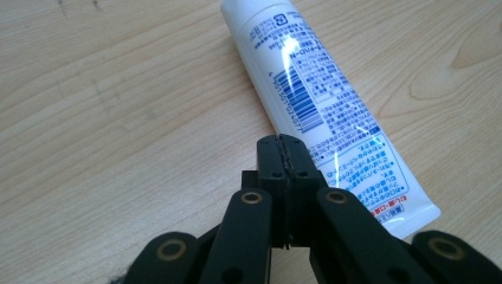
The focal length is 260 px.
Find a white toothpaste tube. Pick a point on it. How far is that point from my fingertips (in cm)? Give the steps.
Where the fingertips would meet: pixel (274, 156), depth: about 11.2 cm
White toothpaste tube: pixel (317, 111), depth: about 11.8 cm
Forward = object depth - fingertip depth = 11.8 - 11.2 = 0.6 cm
Right of the fingertips: about 2.1 cm
Down from the fingertips: about -2.0 cm
Straight-line distance = sqrt(forward^2 + right^2 + down^2) = sqrt(0.6^2 + 2.1^2 + (-2.0)^2) = 3.0 cm
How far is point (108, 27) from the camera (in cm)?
16.7
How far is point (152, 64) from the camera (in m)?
0.158
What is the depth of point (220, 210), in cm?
12.8
